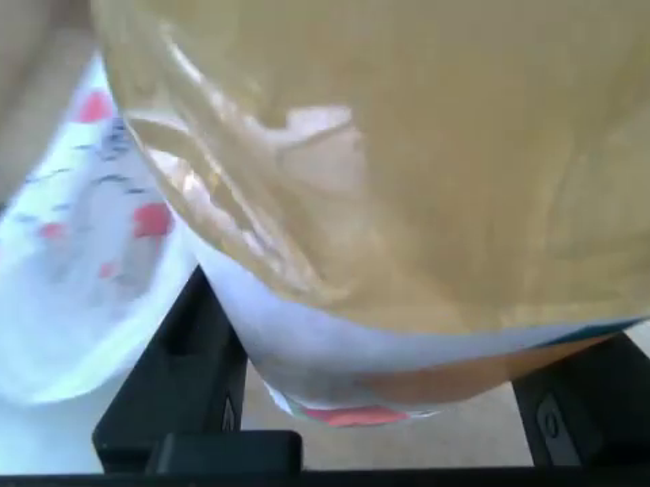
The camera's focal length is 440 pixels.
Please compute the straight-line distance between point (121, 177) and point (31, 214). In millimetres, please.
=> 72mm
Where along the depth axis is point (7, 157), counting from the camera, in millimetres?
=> 488mm
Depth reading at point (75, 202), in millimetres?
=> 363mm
